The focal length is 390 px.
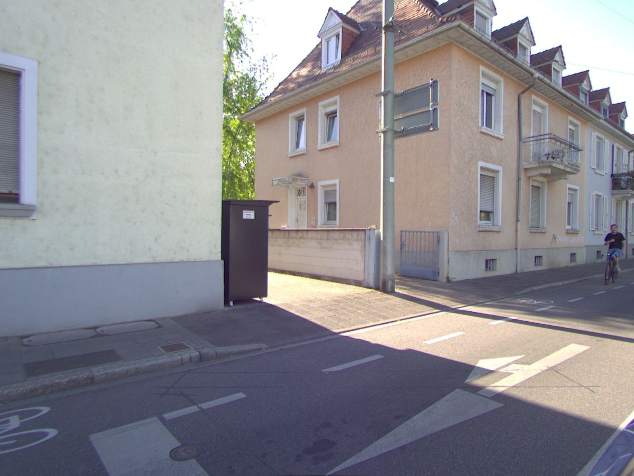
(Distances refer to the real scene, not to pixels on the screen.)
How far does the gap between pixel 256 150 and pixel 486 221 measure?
40.1 ft

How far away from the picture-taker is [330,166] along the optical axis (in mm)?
16335

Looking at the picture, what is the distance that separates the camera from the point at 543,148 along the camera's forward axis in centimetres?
1491

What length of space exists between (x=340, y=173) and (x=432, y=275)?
5.82 metres

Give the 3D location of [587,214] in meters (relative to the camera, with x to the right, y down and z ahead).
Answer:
(13.88, -1.18, 20.08)

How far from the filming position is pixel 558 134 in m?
14.6

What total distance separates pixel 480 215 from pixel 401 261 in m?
3.03

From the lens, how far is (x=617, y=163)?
76.3 ft

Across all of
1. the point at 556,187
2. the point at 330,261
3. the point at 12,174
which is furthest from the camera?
the point at 556,187

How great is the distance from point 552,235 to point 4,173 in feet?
61.8

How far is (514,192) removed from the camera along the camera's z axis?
14.8m

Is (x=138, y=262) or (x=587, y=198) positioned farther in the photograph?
(x=587, y=198)

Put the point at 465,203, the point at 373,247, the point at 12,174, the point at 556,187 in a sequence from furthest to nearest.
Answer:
the point at 556,187
the point at 465,203
the point at 373,247
the point at 12,174

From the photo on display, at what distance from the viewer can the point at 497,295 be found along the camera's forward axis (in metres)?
10.0

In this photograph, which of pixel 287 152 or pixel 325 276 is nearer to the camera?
pixel 325 276

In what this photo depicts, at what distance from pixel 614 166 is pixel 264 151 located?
20542mm

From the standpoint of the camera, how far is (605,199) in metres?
22.2

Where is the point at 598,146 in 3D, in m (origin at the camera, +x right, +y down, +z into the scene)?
(15.17, -4.72, 20.99)

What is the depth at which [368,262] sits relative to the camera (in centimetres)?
1004

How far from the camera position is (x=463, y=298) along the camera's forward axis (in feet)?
30.9

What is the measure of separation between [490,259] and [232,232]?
10.5 metres

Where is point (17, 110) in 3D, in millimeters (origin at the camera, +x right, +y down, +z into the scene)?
(-4127, -1696, 5432)

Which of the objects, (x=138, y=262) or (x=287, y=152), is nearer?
(x=138, y=262)
